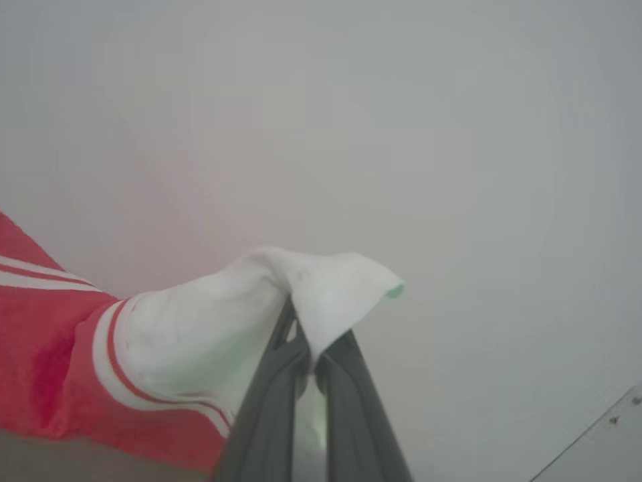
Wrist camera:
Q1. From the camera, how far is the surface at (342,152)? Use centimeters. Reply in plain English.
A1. The distance from the camera to the surface at (342,152) is 29.6cm.

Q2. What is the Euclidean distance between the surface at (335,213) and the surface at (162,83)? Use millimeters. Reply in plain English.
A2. The real-world distance between the surface at (335,213) and the surface at (162,83) is approximately 199mm.

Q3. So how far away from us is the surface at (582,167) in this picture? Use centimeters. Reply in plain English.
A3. Along the camera's viewing axis, the surface at (582,167) is 30.1cm out.

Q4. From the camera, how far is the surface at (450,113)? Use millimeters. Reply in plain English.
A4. Looking through the camera, the surface at (450,113) is about 298mm away.

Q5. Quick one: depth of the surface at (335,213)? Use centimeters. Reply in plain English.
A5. Along the camera's viewing axis, the surface at (335,213) is 31.5cm out.

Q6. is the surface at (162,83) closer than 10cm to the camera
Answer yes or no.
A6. No

